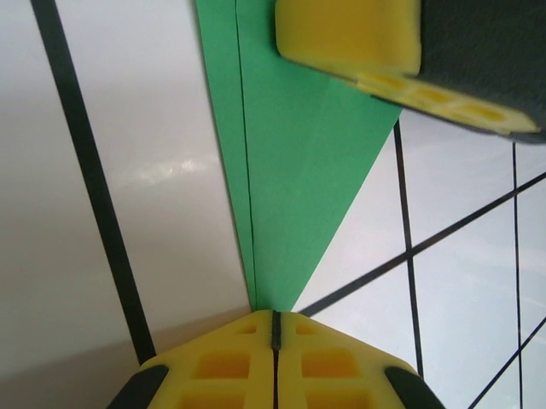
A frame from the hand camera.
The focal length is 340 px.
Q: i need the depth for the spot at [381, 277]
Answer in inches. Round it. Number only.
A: 5
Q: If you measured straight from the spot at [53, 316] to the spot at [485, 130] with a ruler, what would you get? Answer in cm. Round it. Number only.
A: 12
